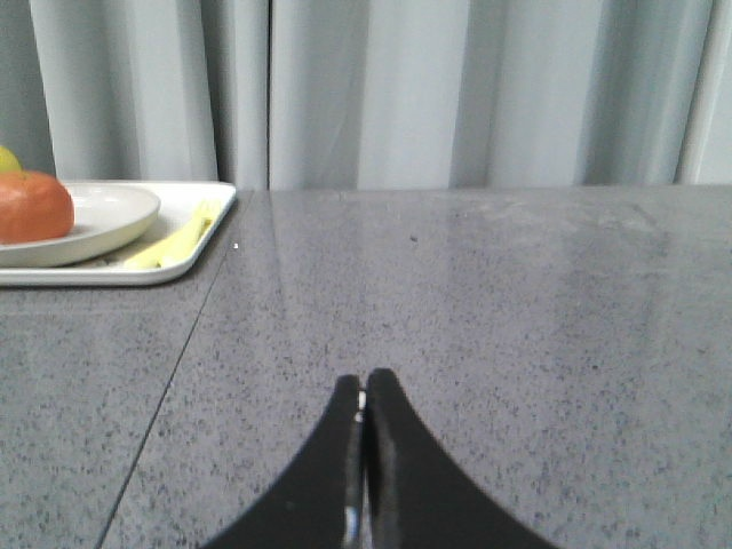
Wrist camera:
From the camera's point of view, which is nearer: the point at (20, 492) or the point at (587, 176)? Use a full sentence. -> From the camera's viewpoint, the closer of the point at (20, 492) and the point at (587, 176) is the point at (20, 492).
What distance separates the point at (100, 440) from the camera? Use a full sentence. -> The camera is separated from the point at (100, 440) by 265 millimeters.
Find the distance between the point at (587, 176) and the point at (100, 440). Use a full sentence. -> Measured in 3D, the distance from the point at (587, 176) to the point at (100, 440) is 672 millimeters.
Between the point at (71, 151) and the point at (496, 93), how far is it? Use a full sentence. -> The actual distance between the point at (496, 93) and the point at (71, 151) is close to 523 millimeters.
